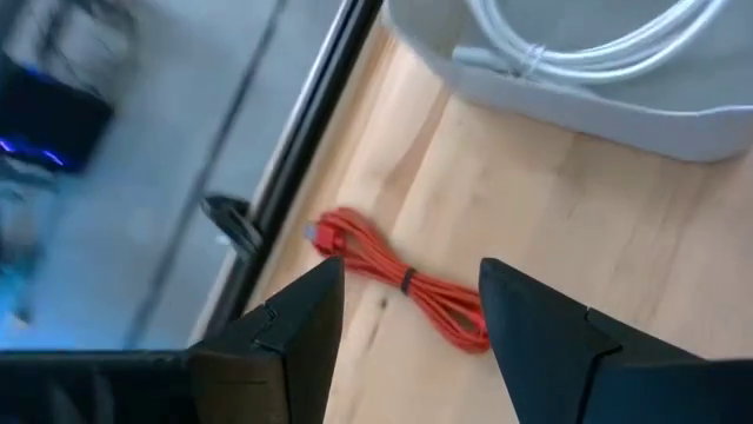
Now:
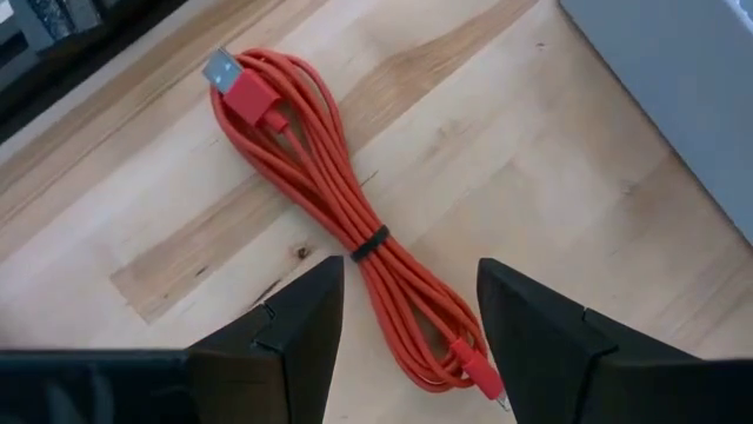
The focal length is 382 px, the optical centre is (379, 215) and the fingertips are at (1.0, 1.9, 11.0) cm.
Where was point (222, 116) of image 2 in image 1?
[319, 251]
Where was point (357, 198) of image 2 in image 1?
[393, 260]
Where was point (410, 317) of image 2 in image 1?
[445, 314]
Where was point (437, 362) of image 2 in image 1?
[469, 334]
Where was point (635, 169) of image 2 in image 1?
[557, 155]
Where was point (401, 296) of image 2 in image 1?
[436, 304]
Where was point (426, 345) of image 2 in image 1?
[460, 327]
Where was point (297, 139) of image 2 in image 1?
[355, 245]
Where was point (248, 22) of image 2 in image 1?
[317, 203]
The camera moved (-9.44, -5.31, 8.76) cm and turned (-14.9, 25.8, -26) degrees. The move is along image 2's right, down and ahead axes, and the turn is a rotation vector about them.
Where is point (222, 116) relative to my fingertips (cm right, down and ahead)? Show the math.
Same point in image 1: (319, 251)
Lens distortion: small
Corrected for the turn = (319, 251) rotated by (14.9, -25.8, 26) degrees = (129, 67)
Parallax in x = 129 - 222 = -93 px
Pixels from centre = 129 - 379 = -250 px
Depth = (focal length * move right - pixels from centre * move ahead) / parallax = (382 * (-9.44) - (-250) * 8.76) / (-93) = (-3606.08 - (-2190)) / (-93) = -1416.08 / (-93) = 15.2 cm
Right of the camera = (x - centre x) * depth / focal length = (222 - 379) * 15.2 / 382 = -6.2 cm
Down from the camera = (y - centre y) * depth / focal length = (116 - 215) * 15.2 / 382 = -3.9 cm
Offset = (right, down, depth) - fingertips = (-6.2, -3.9, 15.2) - (1.0, 1.9, 11.0) = (-7.2, -5.8, 4.2) cm
Would the fingertips close on that exact spot? no
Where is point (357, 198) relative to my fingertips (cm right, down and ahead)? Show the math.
Same point in image 1: (393, 260)
Lens distortion: small
Corrected for the turn = (393, 260) rotated by (14.9, -25.8, 26) degrees = (216, 121)
Parallax in x = 216 - 357 = -141 px
Pixels from centre = 216 - 379 = -163 px
Depth = (focal length * move right - pixels from centre * move ahead) / parallax = (382 * (-9.44) - (-163) * 8.76) / (-141) = (-3606.08 - (-1427.88)) / (-141) = -2178.2 / (-141) = 15.4 cm
Right of the camera = (x - centre x) * depth / focal length = (357 - 379) * 15.4 / 382 = -0.9 cm
Down from the camera = (y - centre y) * depth / focal length = (198 - 215) * 15.4 / 382 = -0.7 cm
Offset = (right, down, depth) - fingertips = (-0.9, -0.7, 15.4) - (1.0, 1.9, 11.0) = (-1.9, -2.6, 4.4) cm
Would the fingertips close on that exact spot? no
